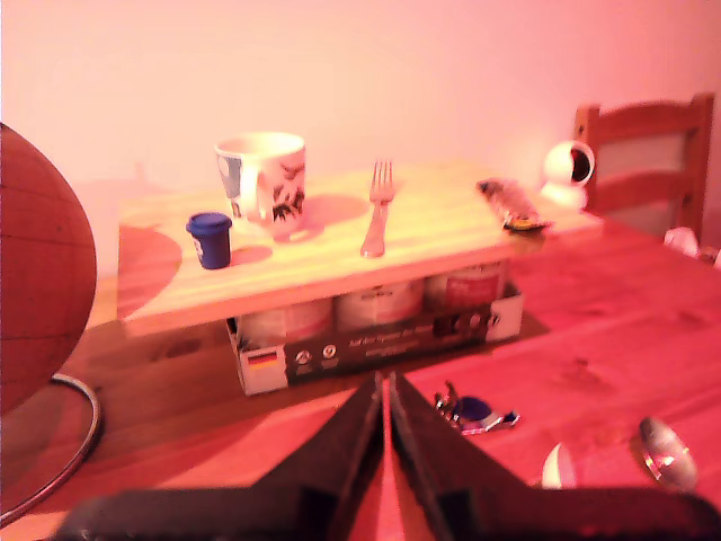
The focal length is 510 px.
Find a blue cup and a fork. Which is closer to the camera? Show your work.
Blue cup: at (208, 228), depth ≈ 41.4 cm
Fork: at (381, 186), depth ≈ 60.3 cm
Comparison: 41.4 < 60.3
Answer: blue cup
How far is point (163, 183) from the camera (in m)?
0.701
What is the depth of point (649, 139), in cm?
103.5
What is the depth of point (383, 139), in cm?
80.4
